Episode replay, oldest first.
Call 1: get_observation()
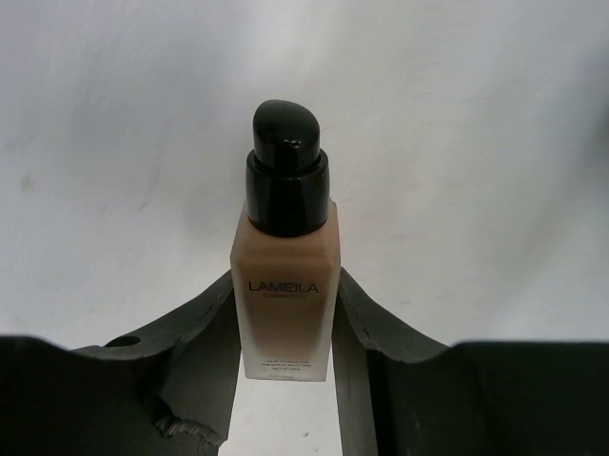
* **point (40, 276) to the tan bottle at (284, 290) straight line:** 15.0cm
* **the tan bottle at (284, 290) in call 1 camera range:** 10.9cm
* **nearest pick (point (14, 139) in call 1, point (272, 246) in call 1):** Point (272, 246) in call 1
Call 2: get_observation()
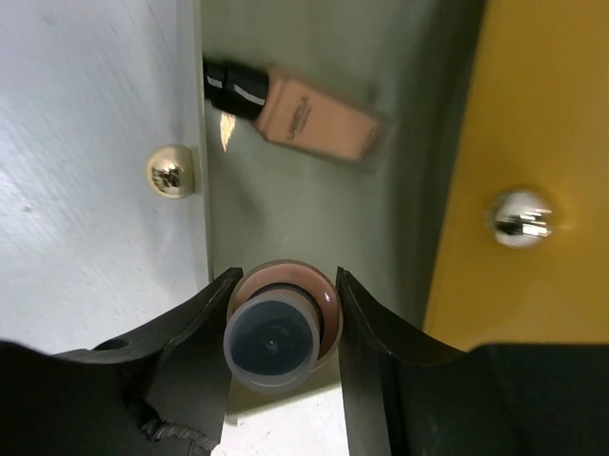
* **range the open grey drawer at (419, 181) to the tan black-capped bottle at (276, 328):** 14.3cm
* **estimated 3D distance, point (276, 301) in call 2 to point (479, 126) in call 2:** 10.2cm
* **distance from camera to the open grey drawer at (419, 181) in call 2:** 20.8cm
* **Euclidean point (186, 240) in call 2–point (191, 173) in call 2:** 8.2cm
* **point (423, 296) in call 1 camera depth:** 24.4cm
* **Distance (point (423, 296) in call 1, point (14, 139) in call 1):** 23.6cm
